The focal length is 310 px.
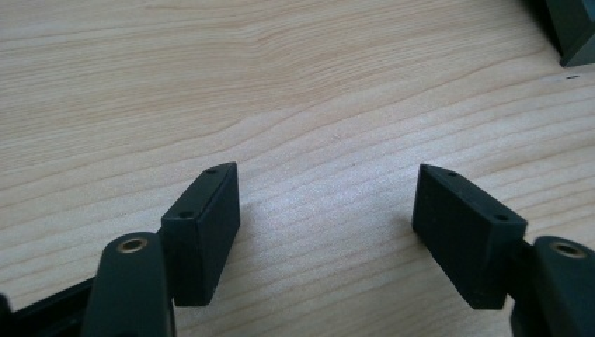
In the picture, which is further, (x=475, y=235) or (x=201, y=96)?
(x=201, y=96)

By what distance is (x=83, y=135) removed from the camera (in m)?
0.13

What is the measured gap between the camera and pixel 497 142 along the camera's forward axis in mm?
130

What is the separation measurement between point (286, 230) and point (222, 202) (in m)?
0.04

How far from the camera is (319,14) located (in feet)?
0.56

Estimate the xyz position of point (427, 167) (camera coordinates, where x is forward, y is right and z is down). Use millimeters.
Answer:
(88, 38, 0)

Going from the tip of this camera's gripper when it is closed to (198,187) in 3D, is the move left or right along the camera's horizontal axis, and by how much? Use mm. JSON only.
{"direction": "left", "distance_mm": 35}

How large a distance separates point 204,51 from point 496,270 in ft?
0.50

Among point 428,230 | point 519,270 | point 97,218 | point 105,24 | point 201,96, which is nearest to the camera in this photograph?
point 519,270

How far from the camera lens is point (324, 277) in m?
0.10

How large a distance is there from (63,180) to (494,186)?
6.80 inches

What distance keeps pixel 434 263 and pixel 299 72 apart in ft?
0.34

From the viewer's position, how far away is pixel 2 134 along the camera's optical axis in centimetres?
13.2

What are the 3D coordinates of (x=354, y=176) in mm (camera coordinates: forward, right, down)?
(123, 23, 3)

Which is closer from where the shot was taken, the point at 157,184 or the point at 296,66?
the point at 157,184

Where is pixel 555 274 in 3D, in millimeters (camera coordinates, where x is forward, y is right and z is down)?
(54, 46, 19)

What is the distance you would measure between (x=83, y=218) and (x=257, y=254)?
0.224 ft

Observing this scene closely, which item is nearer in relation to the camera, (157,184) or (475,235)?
(475,235)

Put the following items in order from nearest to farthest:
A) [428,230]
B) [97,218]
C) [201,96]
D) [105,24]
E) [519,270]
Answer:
[519,270] < [428,230] < [97,218] < [201,96] < [105,24]

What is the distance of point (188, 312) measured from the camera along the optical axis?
9.8 centimetres

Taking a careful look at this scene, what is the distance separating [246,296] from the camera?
0.10m

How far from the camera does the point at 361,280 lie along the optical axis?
104mm

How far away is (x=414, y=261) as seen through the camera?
0.11 meters

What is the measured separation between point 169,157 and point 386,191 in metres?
0.09

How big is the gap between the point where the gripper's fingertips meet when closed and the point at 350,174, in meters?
0.02

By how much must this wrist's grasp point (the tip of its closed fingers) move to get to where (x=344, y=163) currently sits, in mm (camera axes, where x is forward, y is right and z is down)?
(12, 10, -10)

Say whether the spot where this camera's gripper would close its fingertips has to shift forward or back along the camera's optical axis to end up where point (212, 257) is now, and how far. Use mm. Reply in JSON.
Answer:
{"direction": "back", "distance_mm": 41}
